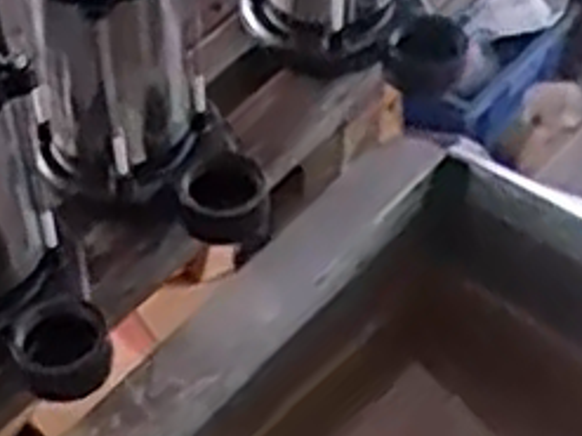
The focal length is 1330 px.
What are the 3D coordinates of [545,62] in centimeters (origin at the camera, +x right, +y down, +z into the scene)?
(34.4, -21.2, 185.4)

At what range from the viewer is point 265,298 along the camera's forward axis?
2.451 feet

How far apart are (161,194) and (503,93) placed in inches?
42.38

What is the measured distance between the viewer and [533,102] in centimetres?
181.8

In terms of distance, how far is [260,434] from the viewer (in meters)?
0.831

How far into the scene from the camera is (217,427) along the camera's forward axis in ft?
2.542

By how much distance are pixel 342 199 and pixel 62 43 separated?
0.197 meters

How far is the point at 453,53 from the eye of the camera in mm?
897

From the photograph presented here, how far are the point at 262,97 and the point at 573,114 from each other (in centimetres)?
99.8

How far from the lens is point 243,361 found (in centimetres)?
75.6

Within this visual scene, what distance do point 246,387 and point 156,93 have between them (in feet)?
0.642

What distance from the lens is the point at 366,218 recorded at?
31.87 inches

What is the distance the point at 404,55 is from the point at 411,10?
1.72 inches

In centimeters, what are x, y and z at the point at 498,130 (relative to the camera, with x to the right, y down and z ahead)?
(27.8, -11.8, 183.4)

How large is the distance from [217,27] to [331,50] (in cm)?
9.6

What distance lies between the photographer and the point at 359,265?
808 mm

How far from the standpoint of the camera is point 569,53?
191.0cm

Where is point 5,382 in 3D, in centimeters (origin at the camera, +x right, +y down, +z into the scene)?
(-16.2, 9.4, 74.7)
